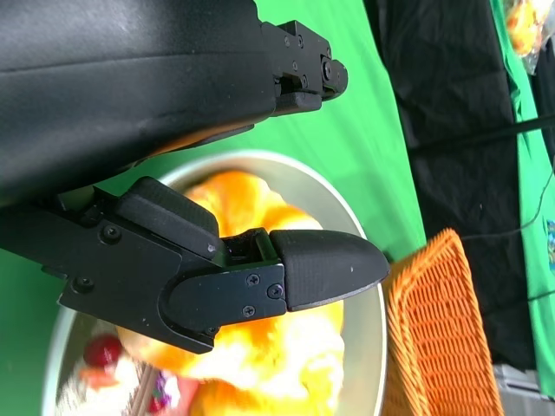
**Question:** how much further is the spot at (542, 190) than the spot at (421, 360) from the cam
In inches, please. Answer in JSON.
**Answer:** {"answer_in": 14.6}

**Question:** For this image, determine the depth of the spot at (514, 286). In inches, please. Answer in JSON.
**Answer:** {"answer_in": 31.8}

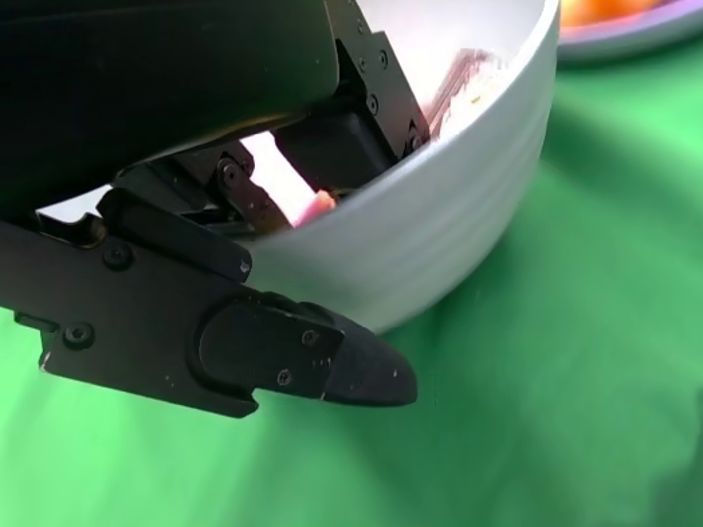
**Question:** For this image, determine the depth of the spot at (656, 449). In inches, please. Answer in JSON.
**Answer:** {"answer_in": 5.8}

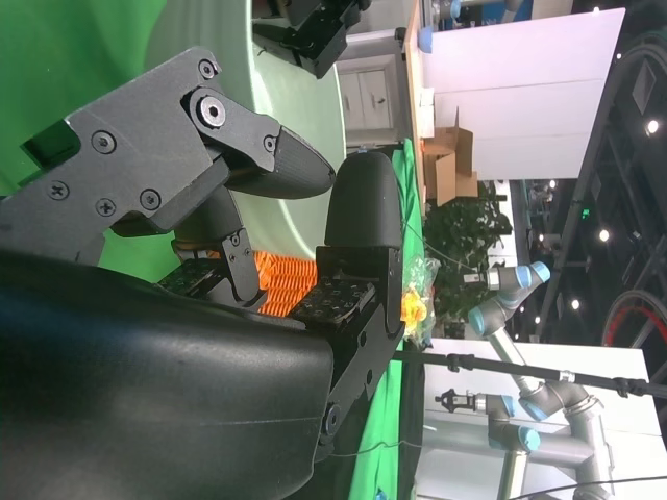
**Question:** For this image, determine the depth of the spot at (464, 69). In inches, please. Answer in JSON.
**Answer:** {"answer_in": 97.8}

